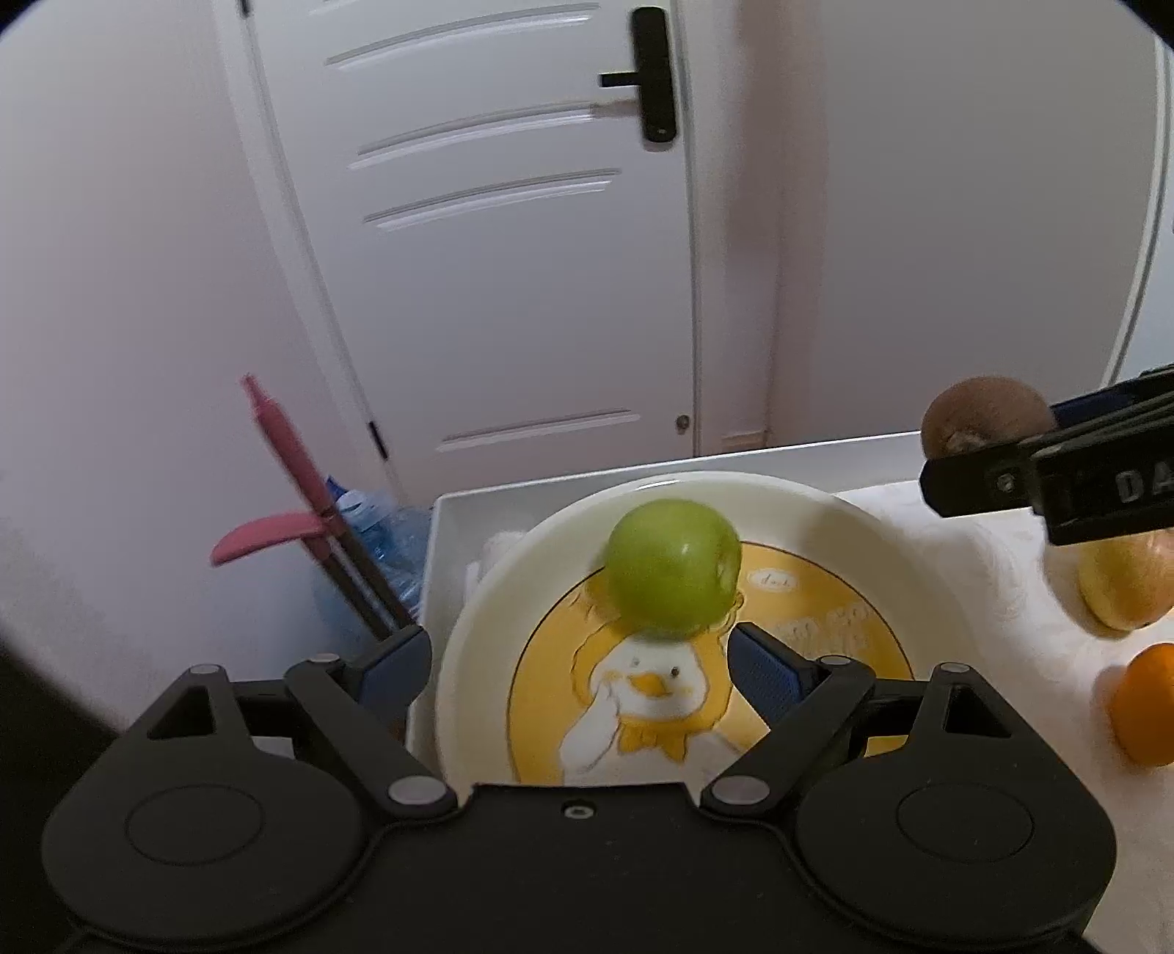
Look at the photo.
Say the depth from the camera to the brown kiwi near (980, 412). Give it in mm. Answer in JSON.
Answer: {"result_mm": 132}
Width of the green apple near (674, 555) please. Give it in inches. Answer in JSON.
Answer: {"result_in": 2.1}
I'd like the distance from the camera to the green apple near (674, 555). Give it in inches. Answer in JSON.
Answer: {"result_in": 8.0}
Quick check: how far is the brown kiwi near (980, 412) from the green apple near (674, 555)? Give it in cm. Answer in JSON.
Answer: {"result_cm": 12.0}
